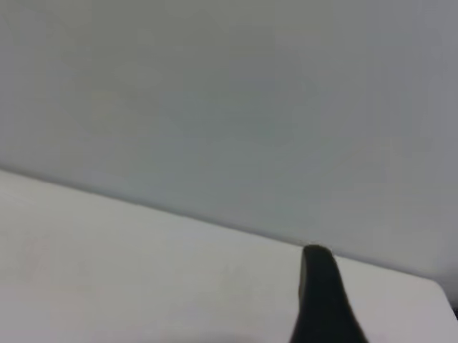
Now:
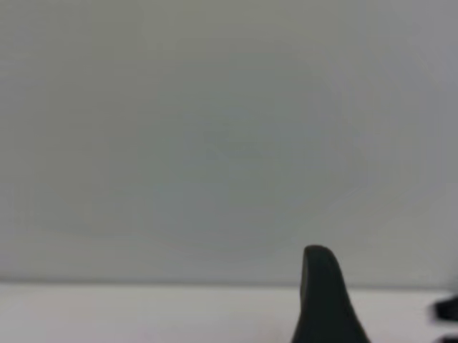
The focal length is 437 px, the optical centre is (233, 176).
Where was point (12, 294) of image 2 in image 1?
out of view
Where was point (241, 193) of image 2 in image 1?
[259, 126]
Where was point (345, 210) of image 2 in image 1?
[372, 176]
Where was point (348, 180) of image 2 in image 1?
[389, 144]
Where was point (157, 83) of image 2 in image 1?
out of view
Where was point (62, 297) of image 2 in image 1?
[29, 187]
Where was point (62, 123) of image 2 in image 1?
out of view
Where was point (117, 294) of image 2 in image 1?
[91, 198]
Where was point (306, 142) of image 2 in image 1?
[356, 86]
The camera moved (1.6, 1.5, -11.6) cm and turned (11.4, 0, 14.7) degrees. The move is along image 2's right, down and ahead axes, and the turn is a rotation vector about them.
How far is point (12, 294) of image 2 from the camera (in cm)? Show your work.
Match in image 1: out of view, so can't triangulate
Depth ≈ 72.5 cm
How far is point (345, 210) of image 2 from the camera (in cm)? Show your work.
Match in image 1: (372, 176)
Lens distortion: small
Corrected for the turn = (372, 176) rotated by (-11.4, 0, -14.7) degrees = (380, 227)
Disparity in x = 380 − 345 = 35 px
Pixels from centre = 380 − 233 = 147 px
Depth = (focal length × move right − pixels from centre × move ahead) ÷ disparity = (437 × 1.6 − 147 × (-11.6)) ÷ 35 = (699.2 − (-1705.2)) ÷ 35 = 2404.4 ÷ 35 = 68.7 cm
